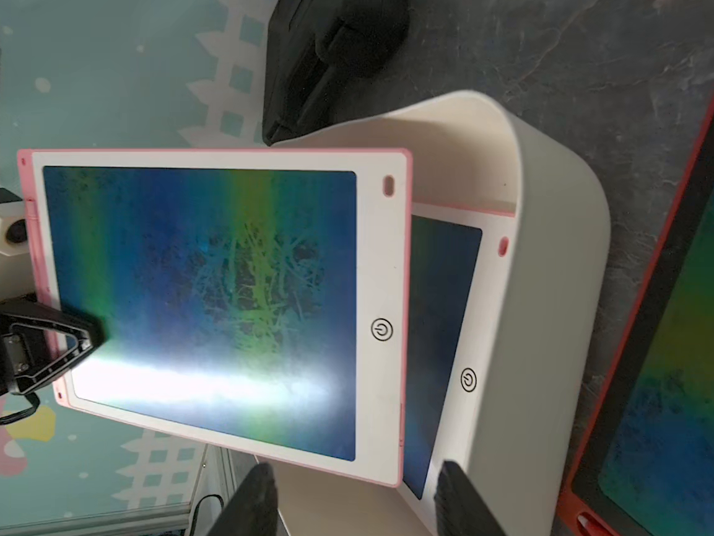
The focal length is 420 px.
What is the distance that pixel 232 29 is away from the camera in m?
0.554

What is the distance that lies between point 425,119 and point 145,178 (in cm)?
17.5

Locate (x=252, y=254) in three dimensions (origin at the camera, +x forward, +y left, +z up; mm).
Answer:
(242, 60, 8)

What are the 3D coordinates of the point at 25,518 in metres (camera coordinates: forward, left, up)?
(0.748, 0.590, -0.415)

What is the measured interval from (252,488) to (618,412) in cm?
16.4

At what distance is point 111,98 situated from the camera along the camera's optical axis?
53.5 cm

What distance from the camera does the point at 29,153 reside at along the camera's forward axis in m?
0.293

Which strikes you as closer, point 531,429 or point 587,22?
point 531,429

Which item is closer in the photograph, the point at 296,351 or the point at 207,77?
the point at 296,351

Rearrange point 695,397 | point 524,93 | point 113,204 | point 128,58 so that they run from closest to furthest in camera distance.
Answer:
point 695,397
point 524,93
point 113,204
point 128,58

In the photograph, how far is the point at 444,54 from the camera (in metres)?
0.316

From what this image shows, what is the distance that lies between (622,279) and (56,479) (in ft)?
3.009

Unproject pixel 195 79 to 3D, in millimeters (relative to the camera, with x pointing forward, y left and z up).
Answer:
(562, 219, 239)

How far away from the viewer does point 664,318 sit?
168mm

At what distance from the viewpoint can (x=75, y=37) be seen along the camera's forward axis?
496 mm

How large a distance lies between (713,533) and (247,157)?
0.251m

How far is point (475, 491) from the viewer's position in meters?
0.083

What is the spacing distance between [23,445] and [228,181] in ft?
2.389

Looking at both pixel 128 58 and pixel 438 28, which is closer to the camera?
pixel 438 28

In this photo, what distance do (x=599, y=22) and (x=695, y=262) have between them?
0.411 feet

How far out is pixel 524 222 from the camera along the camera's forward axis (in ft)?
0.479

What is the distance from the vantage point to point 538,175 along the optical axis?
15.4 cm

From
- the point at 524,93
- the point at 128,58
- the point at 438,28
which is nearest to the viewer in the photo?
the point at 524,93
